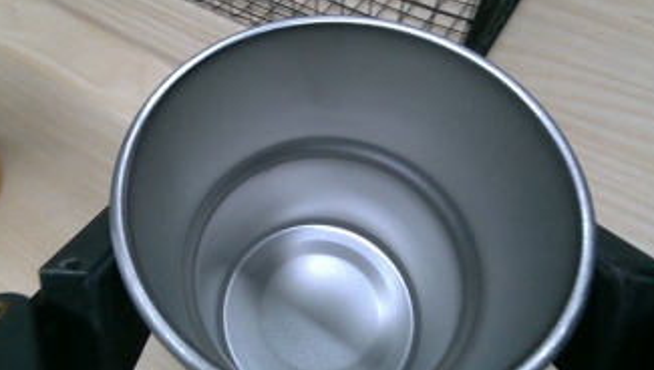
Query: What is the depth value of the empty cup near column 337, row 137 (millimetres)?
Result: The camera is 98 mm from the empty cup near column 337, row 137.
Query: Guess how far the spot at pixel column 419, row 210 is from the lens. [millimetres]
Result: Somewhere near 100 mm.
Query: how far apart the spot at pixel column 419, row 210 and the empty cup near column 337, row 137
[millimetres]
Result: 24 mm or so.
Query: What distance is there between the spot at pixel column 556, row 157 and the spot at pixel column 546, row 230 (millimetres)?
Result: I'd say 11 mm.
